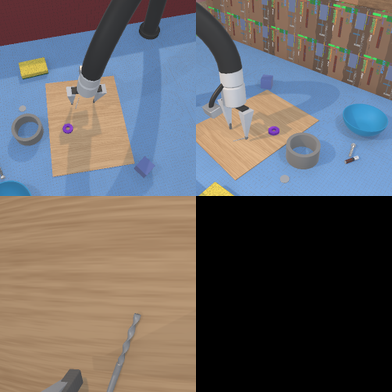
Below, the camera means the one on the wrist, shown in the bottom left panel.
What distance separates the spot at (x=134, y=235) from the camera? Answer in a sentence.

Looking through the camera, the spot at (x=134, y=235) is about 10.6 centimeters away.

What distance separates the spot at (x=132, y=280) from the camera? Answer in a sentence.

Looking through the camera, the spot at (x=132, y=280) is about 11.0 centimeters away.

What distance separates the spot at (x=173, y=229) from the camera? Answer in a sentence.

Looking through the camera, the spot at (x=173, y=229) is about 9.8 centimeters away.

